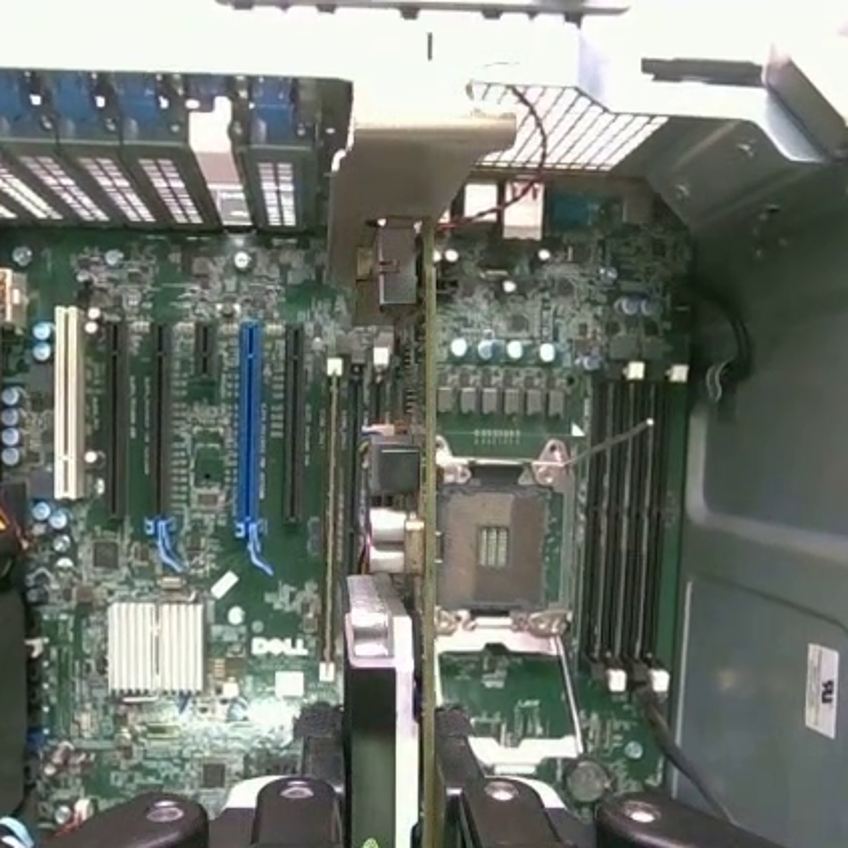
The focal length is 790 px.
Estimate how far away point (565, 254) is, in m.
0.369
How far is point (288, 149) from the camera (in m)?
0.257
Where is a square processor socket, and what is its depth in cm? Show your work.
Position in the image: (493, 521)
Edge pixels: (494, 479), (494, 609)
Apparent size = 609 - 479 = 130 px
Physical size ≈ 6.2 cm
Depth = focal length * physical size / apparent size = 790 * 6.2 / 130 = 37.7 cm
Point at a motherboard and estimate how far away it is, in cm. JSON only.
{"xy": [193, 390], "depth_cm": 36.7}
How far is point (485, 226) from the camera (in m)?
0.346
